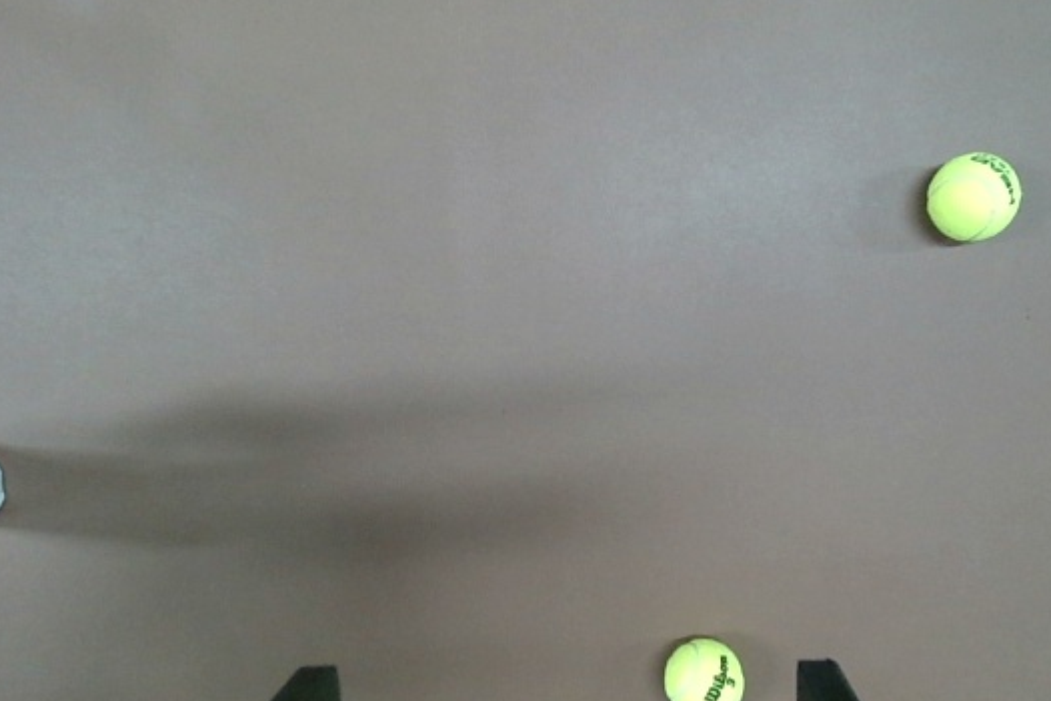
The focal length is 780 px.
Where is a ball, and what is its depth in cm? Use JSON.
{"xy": [973, 189], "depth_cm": 57.1}
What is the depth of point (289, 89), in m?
0.622
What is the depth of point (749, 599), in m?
0.689
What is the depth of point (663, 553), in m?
0.683
